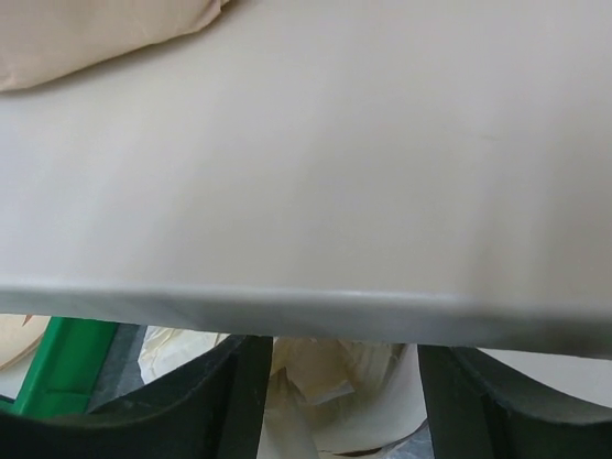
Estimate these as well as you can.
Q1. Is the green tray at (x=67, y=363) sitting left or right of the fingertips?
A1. From what I can see, left.

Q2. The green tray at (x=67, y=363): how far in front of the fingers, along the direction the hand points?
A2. Approximately 6.9 centimeters.

